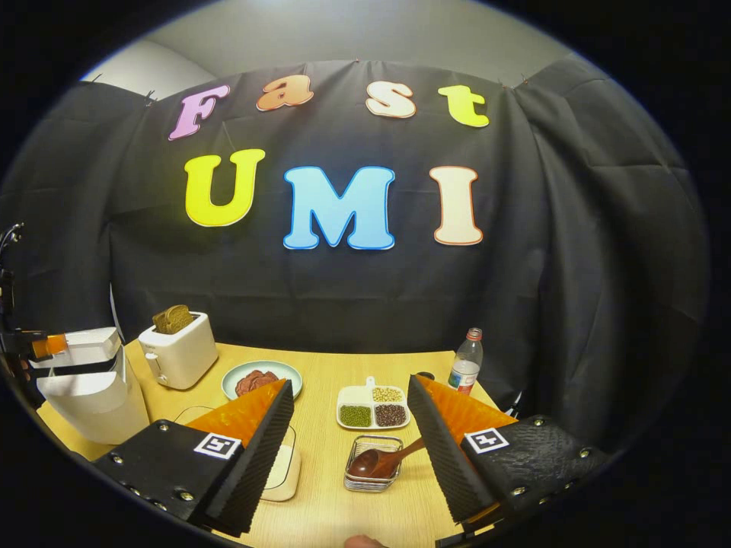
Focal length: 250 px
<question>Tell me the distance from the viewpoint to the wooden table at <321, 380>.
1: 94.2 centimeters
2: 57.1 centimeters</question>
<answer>2</answer>
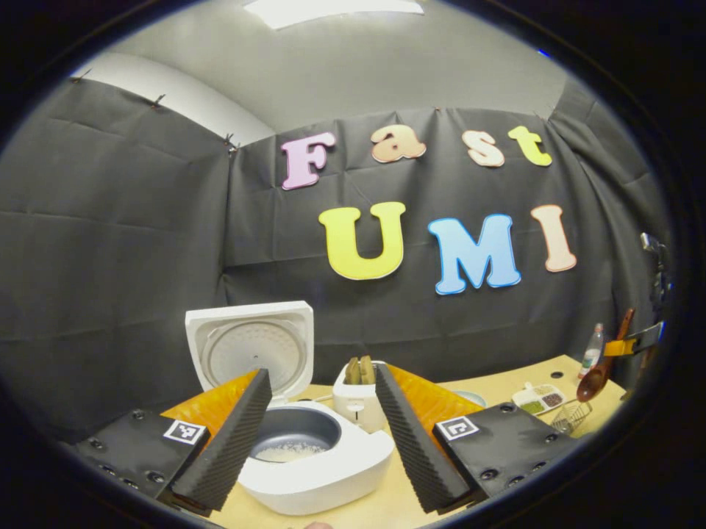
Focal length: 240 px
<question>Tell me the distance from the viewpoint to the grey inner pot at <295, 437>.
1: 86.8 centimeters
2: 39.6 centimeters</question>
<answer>2</answer>
